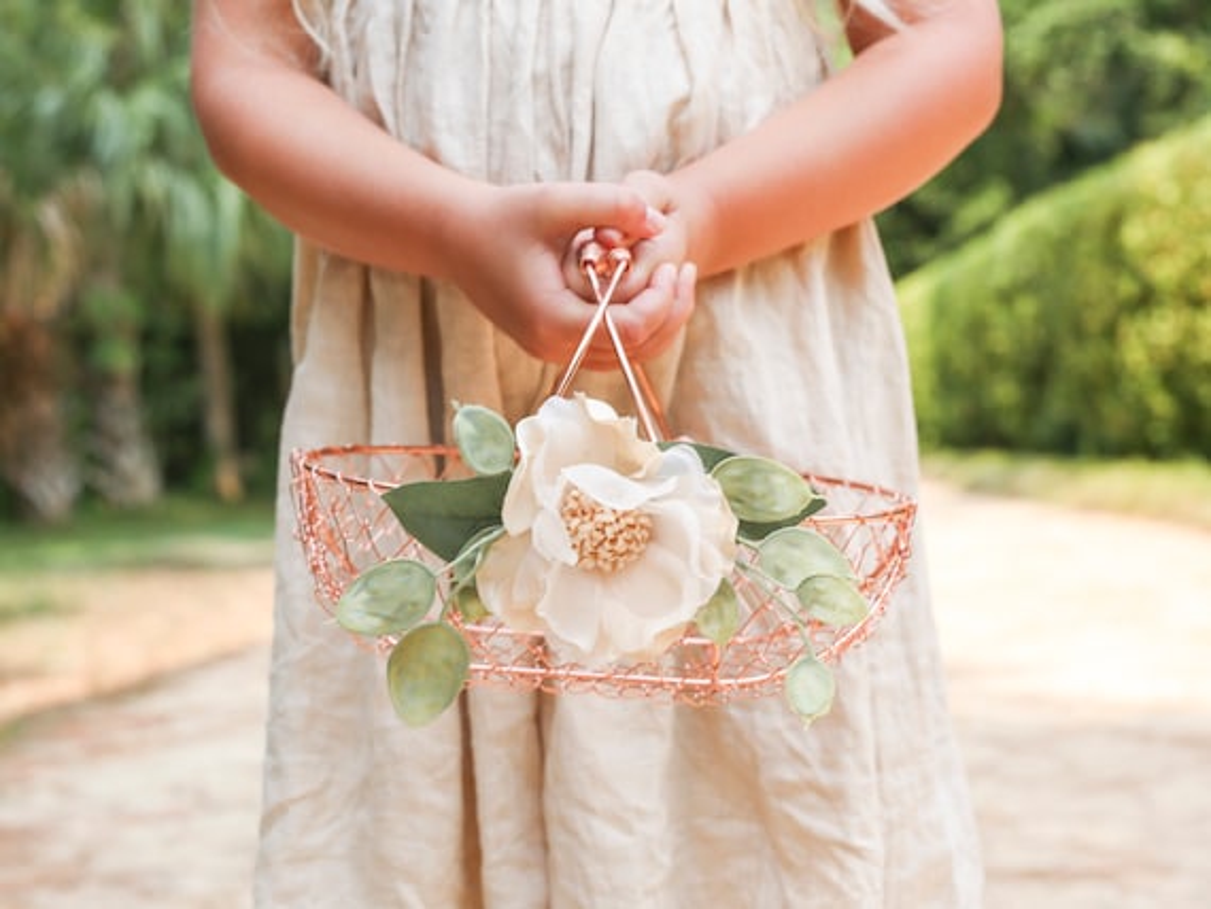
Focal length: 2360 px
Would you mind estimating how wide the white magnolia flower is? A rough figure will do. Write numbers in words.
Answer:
Nine centimetres
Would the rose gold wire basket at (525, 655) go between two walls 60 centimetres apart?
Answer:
Yes
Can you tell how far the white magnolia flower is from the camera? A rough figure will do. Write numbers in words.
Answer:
Eighty-one centimetres
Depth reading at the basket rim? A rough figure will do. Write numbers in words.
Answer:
Ninety-five centimetres
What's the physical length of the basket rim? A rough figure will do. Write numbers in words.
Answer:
Twenty-four centimetres
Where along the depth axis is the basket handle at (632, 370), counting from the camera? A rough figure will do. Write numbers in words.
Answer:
Eighty-eight centimetres
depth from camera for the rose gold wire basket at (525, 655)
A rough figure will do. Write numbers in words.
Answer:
Ninety-five centimetres
